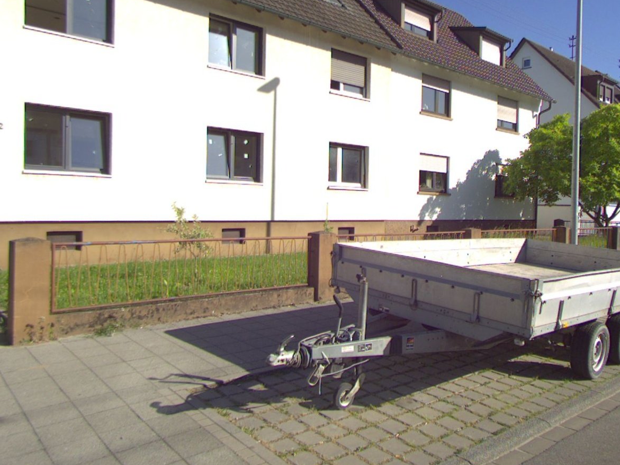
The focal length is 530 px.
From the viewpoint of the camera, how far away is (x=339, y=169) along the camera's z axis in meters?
16.0

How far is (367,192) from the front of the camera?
16.4 meters

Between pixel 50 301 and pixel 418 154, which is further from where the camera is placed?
pixel 418 154

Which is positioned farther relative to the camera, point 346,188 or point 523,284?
point 346,188

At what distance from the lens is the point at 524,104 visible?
73.7 feet

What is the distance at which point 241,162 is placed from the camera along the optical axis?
1651cm

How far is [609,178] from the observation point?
57.8 feet

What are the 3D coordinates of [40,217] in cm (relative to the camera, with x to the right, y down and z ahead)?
(-535, -30, 1060)

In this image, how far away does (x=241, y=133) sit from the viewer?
44.8 ft

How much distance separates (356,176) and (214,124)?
561cm

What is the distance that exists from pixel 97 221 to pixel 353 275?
805cm

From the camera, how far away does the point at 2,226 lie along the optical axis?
10265 mm

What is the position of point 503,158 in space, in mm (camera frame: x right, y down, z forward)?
(8079, -2954, 21556)

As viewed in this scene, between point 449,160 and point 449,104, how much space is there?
2.02m

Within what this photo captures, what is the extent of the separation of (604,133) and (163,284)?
53.2 feet

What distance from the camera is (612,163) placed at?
17.9m

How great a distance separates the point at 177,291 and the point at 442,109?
49.2 ft

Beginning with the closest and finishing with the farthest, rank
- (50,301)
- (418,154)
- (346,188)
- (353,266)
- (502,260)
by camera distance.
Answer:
(353,266), (50,301), (502,260), (346,188), (418,154)

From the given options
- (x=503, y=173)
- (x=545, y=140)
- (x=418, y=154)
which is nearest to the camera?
(x=418, y=154)

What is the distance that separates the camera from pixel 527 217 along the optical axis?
23071 millimetres

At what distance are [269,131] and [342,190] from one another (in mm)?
3081

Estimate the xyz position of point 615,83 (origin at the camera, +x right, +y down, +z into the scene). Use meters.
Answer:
(21.99, -10.29, 36.89)

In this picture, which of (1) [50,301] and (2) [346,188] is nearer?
(1) [50,301]
